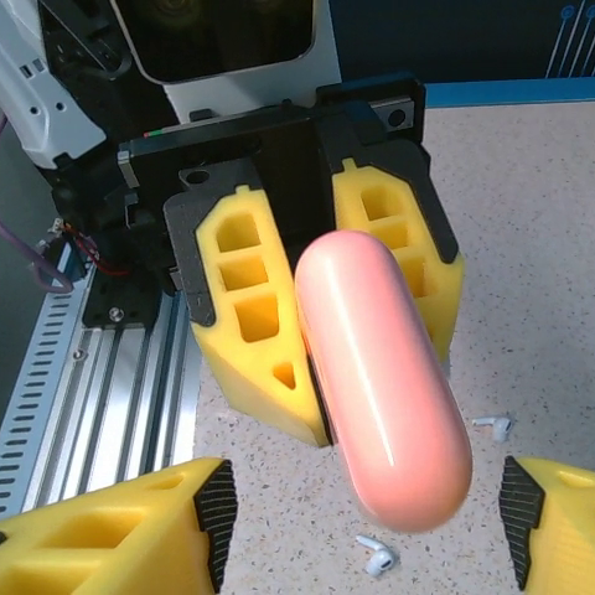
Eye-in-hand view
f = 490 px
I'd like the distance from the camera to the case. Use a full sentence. The depth of the case is 85mm.
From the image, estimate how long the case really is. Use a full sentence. The maximum extent of the case is roughly 58mm.
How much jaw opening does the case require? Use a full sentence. The physical width of the case comes out to 24mm.
